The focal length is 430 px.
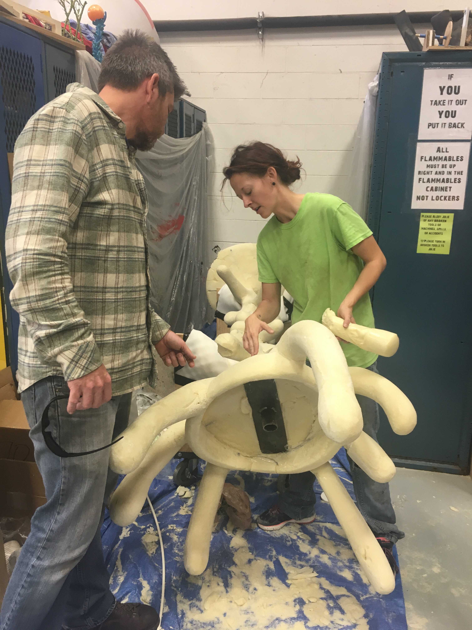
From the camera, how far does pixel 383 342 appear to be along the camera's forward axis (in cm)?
94

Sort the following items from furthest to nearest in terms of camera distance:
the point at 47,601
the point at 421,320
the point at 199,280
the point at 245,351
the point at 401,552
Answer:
the point at 199,280
the point at 421,320
the point at 401,552
the point at 245,351
the point at 47,601

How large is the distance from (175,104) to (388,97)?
115 centimetres

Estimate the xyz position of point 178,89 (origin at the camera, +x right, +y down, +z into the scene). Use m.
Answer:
(-0.15, -0.60, 1.14)

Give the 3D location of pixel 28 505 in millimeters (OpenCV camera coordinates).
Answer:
(-759, 695, 1559)

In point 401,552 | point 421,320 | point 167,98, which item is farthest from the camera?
point 421,320

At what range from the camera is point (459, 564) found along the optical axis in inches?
58.7

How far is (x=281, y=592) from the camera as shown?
1.33 m

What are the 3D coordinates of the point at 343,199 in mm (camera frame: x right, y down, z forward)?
(783, -837, 3107)

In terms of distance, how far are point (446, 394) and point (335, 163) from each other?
1.72 metres

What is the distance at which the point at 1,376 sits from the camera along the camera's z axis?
160cm

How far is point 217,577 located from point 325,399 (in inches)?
37.3

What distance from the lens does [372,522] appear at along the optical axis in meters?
1.44

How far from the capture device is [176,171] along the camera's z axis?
97.9 inches

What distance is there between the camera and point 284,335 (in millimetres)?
1031

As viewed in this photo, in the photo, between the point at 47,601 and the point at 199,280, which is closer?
the point at 47,601

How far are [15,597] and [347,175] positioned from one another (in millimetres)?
2836

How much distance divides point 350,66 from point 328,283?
6.99 feet

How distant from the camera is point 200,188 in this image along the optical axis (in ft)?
9.55

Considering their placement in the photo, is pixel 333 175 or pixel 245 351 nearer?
pixel 245 351

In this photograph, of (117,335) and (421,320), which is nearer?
(117,335)

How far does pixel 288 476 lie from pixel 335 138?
2.25m

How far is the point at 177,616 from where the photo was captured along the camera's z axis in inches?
49.2
